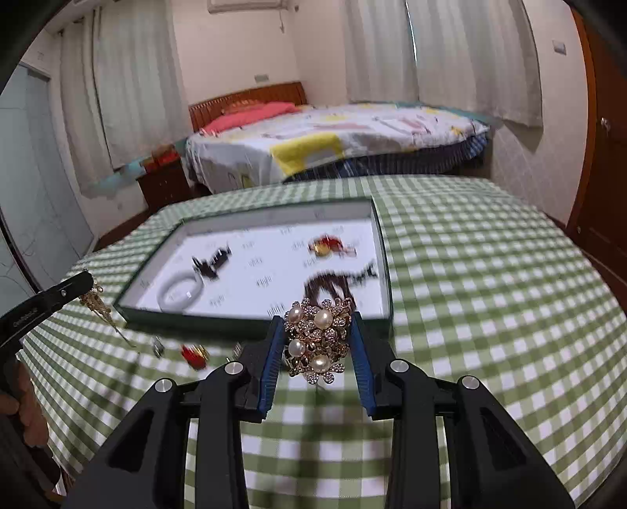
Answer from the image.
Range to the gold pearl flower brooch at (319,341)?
11.3 centimeters

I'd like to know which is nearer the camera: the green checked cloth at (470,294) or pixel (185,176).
the green checked cloth at (470,294)

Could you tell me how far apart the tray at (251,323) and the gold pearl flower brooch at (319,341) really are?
9.5 centimeters

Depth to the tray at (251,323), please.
18.9 centimeters

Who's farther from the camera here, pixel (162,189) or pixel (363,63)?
pixel (162,189)

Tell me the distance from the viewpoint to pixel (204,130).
185.9 centimeters

